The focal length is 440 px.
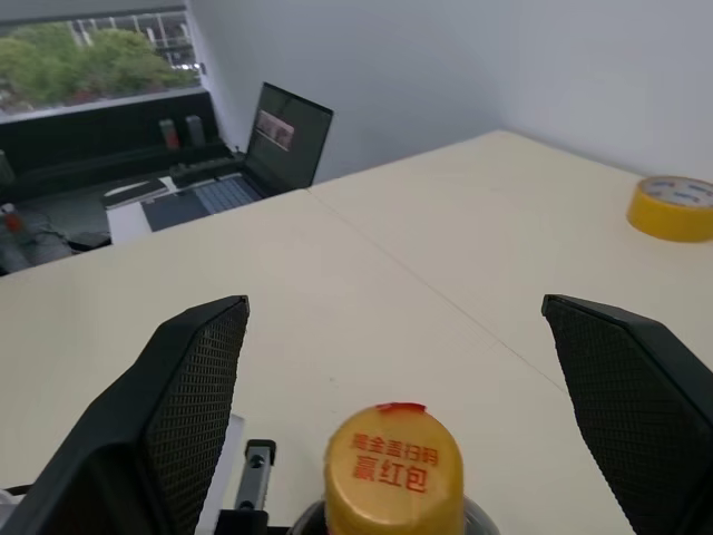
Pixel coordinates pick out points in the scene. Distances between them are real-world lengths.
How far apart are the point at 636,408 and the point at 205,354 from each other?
7.2 cm

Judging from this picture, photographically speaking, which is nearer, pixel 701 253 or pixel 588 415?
pixel 588 415

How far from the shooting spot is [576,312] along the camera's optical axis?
9.0 cm

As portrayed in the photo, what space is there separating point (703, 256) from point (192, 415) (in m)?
0.56

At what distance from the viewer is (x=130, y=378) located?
6.4 cm

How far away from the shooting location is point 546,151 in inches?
28.64

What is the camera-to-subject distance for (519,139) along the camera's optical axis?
77.9 cm

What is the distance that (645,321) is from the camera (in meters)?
0.08

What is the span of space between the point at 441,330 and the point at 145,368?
1.148ft

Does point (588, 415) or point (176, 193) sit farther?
point (176, 193)

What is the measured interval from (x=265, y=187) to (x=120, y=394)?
932mm

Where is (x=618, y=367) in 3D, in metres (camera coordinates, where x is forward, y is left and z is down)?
(0.075, -0.046, 0.017)

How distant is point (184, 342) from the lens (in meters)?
0.07

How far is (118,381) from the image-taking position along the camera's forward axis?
0.07 m

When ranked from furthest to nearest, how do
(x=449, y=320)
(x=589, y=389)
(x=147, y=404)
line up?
1. (x=449, y=320)
2. (x=589, y=389)
3. (x=147, y=404)

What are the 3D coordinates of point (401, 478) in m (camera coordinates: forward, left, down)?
(0.112, -0.013, 0.054)

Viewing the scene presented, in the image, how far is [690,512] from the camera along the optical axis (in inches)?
2.37

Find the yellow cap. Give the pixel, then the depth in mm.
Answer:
[392,469], 114 mm
